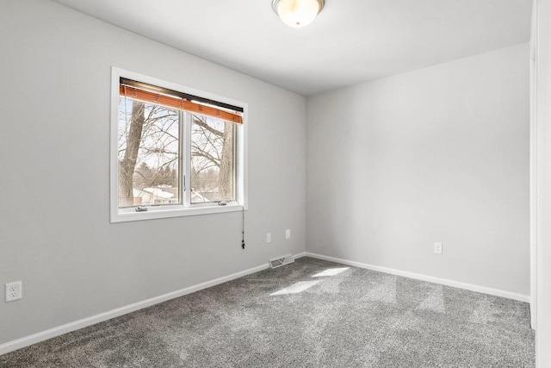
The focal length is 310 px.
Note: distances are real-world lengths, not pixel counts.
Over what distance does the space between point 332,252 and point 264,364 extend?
8.37 feet

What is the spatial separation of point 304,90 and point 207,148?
1714 mm

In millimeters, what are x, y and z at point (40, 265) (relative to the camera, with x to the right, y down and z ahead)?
(-1625, 558, 2148)

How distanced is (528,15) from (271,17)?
1955mm

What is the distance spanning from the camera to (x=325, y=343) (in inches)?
83.4

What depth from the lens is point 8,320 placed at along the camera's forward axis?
202cm

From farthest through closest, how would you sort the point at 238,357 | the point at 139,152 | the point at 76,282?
the point at 139,152
the point at 76,282
the point at 238,357

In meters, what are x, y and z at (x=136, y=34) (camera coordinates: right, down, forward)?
(-1.20, -1.29, 2.68)

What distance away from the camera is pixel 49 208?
219 cm

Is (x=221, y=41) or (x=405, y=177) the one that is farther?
(x=405, y=177)

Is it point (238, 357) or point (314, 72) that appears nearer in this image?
point (238, 357)

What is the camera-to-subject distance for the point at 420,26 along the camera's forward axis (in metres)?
2.54

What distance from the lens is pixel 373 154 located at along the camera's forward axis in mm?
3863

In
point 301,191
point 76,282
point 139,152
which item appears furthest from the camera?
point 301,191

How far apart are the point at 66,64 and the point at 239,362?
239 cm

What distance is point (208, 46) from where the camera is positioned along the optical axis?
2.92 m

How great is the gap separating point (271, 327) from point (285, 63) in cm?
257

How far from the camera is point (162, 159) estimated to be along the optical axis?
299 cm

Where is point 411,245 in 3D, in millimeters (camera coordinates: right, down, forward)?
(1558, 698, 3555)

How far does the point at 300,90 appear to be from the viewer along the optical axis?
168 inches

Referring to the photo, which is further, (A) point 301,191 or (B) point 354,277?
(A) point 301,191

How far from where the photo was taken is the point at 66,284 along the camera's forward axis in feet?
7.45

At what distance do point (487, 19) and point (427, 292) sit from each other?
8.00 ft
